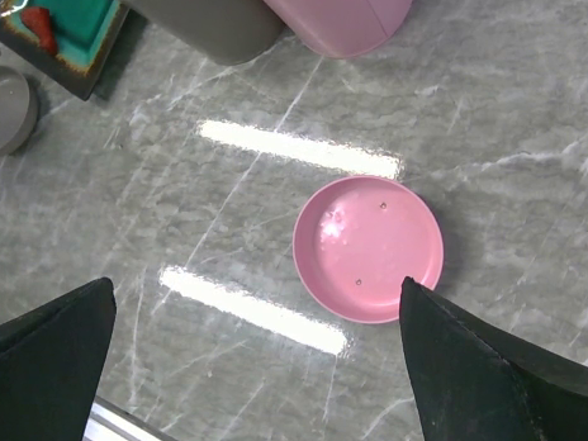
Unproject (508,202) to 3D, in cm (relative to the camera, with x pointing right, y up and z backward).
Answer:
(15.3, 1.3, -36.3)

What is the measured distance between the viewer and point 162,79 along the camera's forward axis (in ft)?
1.611

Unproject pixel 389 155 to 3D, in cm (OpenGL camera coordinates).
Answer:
(7.5, 5.1, -39.8)

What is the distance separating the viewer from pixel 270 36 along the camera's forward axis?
0.436 meters

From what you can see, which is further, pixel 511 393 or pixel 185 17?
pixel 185 17

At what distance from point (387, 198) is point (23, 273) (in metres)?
0.427

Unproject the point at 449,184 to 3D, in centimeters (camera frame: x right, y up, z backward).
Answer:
(11.6, 2.7, -37.9)

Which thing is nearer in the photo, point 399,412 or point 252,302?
point 399,412

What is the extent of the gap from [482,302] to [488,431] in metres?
0.297

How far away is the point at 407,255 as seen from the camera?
0.378 m

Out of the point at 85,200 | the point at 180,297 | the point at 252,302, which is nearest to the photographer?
the point at 252,302

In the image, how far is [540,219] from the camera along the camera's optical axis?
35.4 centimetres

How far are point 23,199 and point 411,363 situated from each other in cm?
55.2

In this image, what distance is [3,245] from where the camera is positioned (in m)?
0.572

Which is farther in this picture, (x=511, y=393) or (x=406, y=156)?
(x=406, y=156)

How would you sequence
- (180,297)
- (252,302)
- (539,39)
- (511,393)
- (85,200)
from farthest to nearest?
1. (85,200)
2. (180,297)
3. (252,302)
4. (539,39)
5. (511,393)

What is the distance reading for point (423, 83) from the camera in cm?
39.1

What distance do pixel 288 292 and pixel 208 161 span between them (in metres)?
0.144

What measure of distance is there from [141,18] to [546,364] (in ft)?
1.706

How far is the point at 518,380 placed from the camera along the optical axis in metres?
0.079

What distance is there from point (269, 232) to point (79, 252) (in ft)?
0.745

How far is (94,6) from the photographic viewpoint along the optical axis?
1.708ft

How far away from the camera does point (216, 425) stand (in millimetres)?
445
